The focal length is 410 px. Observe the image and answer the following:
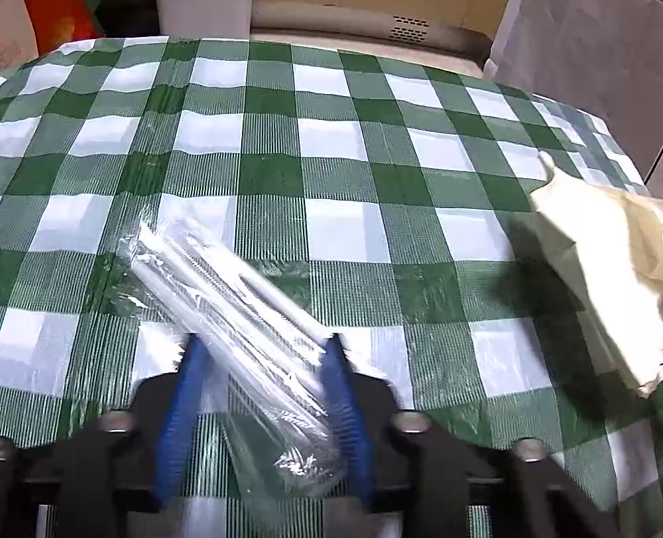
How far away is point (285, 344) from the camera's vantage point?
0.13 m

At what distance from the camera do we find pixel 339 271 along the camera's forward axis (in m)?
0.15

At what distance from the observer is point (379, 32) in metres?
0.92

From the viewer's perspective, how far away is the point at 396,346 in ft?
0.45

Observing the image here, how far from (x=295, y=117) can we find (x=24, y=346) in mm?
164

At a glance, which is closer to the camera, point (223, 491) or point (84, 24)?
point (223, 491)

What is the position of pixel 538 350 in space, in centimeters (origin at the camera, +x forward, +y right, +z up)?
(14.7, 8.4, -3.3)

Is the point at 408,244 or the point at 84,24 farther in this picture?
the point at 84,24

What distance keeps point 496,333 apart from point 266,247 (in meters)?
0.10

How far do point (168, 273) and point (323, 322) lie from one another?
58 millimetres

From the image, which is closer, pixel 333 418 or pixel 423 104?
pixel 333 418

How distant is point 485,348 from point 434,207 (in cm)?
6.8

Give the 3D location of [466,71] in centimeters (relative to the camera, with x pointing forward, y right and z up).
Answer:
(93.7, 37.0, 50.0)

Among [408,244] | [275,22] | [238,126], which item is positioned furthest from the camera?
[275,22]

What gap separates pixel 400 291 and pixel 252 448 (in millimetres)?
77

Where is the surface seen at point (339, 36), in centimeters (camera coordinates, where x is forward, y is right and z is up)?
(90.9, 3.9, 57.9)

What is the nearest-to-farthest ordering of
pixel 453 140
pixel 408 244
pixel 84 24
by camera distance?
pixel 408 244
pixel 453 140
pixel 84 24

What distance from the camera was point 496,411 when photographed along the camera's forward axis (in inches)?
5.14

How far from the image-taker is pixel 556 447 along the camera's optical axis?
0.12 m

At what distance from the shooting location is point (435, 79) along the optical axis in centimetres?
25.2

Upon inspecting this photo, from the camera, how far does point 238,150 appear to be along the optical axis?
17.8cm

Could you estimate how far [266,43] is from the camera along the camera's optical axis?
0.24m

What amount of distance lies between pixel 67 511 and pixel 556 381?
162mm
